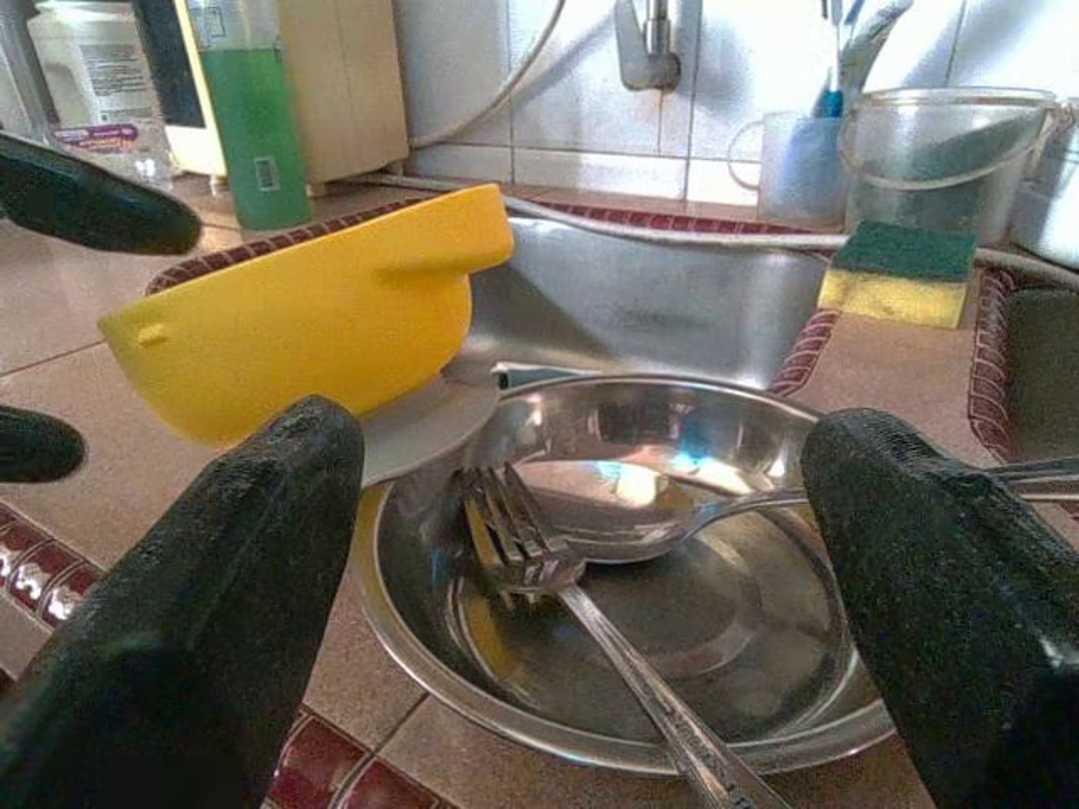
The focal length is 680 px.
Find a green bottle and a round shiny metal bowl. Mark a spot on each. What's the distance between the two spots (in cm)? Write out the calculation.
Green bottle: at (241, 54), depth ~ 49.3 cm
Round shiny metal bowl: at (735, 614), depth ~ 18.0 cm
Offset across the image ~ 41.1 cm
Depth offset = 49.3 - 18.0 = 31.3 cm
Total distance = sqrt(offset across the image**2 + depth offset**2) = sqrt(41.1**2 + 31.3**2) = 51.7 cm
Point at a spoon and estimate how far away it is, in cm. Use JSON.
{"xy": [619, 530], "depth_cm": 19.3}
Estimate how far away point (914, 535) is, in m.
0.07
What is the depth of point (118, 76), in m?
0.71
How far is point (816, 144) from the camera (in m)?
0.49
